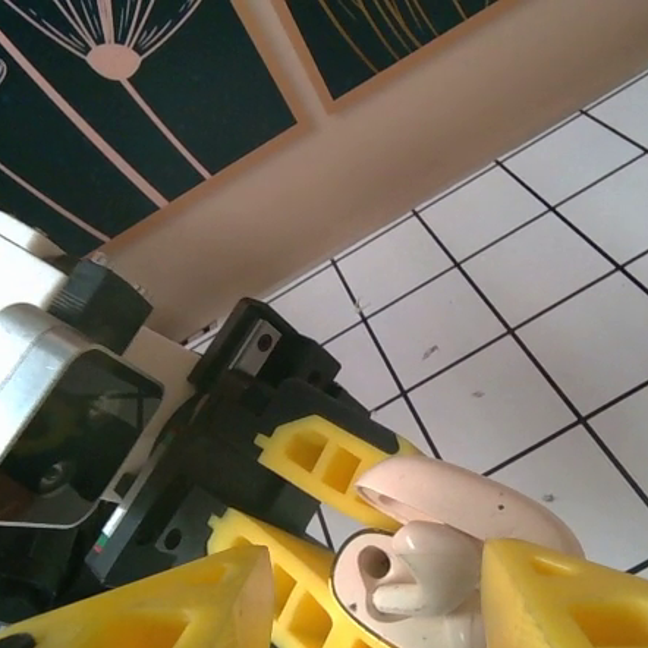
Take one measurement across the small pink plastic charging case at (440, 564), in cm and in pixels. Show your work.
Actual span ≈ 4.2 cm
Edges: (389, 644), (493, 481)
Span in the image = √((493 − 389)² + (644 − 481)²) = 193 px
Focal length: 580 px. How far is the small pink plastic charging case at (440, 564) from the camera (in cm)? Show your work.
Depth = focal length × actual span / span in the image = 580 × 4.2 / 193 = 12.6 cm
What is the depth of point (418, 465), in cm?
12.6
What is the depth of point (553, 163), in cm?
56.7
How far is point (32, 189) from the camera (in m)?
0.551
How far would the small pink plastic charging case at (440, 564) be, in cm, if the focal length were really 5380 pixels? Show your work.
Depth = focal length × actual span / span in the image = 5380 × 4.2 / 193 = 117.1 cm
